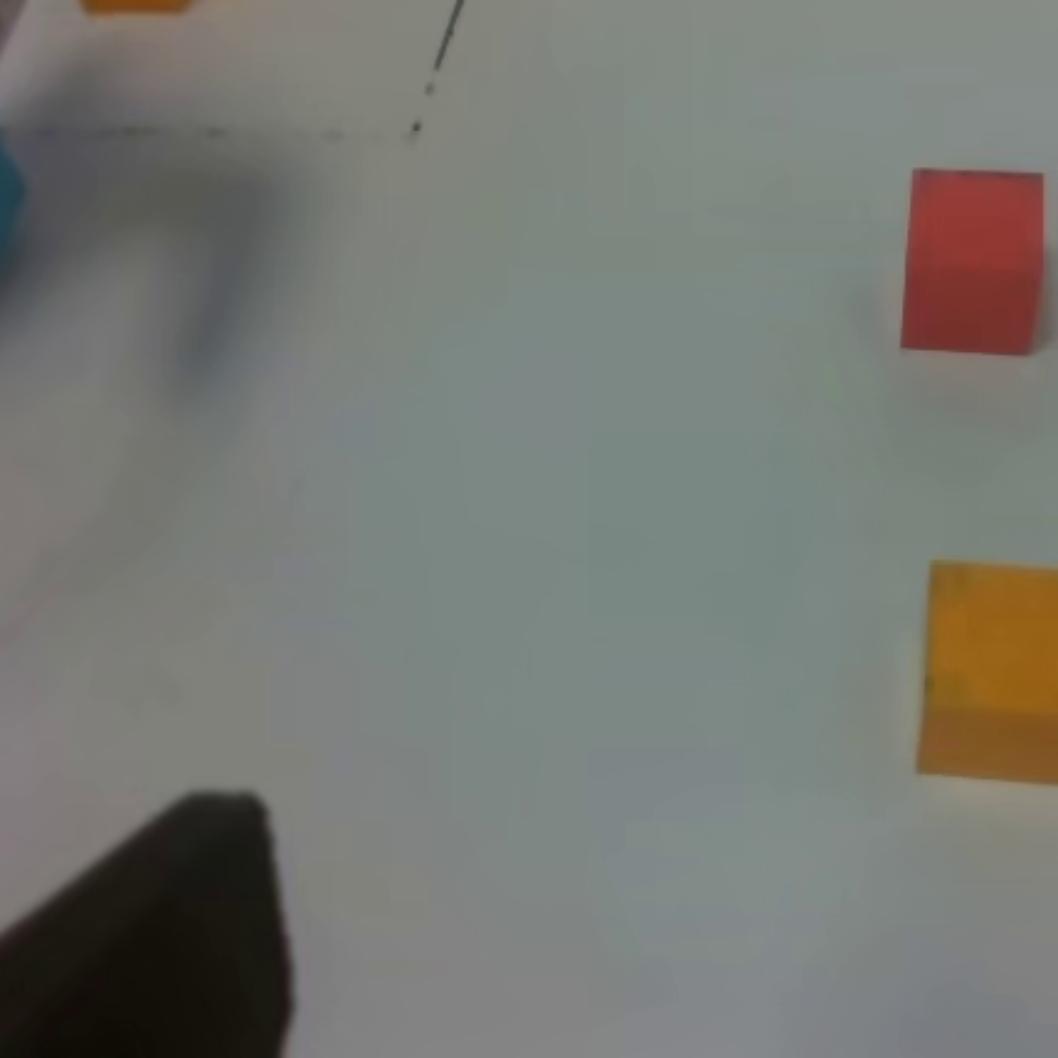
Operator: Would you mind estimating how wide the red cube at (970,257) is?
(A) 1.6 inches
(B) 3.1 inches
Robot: A
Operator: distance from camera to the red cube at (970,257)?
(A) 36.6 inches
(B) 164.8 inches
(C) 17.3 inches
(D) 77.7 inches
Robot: C
